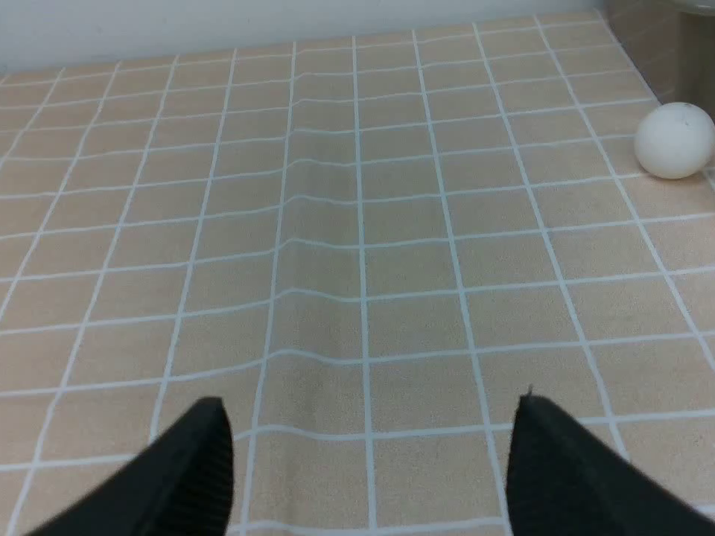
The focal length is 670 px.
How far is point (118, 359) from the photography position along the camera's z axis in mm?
319

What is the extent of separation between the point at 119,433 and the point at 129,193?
182mm

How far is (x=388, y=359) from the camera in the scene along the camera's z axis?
30.3 centimetres

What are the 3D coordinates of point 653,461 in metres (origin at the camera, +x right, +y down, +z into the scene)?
(0.112, 0.073, 0.255)

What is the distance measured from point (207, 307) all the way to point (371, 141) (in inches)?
6.55

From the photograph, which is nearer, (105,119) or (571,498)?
(571,498)

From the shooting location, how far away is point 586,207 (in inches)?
14.50

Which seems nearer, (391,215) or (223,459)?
(223,459)

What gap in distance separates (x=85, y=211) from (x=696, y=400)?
13.57 inches

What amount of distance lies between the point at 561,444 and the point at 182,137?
16.31 inches

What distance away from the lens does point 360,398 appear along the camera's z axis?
288 millimetres

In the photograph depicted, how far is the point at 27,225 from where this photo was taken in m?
0.41

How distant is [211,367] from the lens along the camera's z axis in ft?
1.01

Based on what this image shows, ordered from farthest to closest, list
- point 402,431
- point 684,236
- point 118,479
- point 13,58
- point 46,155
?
1. point 13,58
2. point 46,155
3. point 684,236
4. point 402,431
5. point 118,479

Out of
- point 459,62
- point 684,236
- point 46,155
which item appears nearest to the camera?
point 684,236

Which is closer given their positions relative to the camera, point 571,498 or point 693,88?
point 571,498

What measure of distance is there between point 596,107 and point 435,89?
0.360 ft

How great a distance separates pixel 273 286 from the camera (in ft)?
1.13

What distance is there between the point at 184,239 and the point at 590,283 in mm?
220

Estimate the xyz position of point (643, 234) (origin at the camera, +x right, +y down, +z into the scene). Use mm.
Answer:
(147, -17, 348)

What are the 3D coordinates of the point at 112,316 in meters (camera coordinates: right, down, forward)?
(-0.124, 0.024, 0.342)

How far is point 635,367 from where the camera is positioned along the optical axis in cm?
28.8

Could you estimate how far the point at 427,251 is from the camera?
0.35 metres
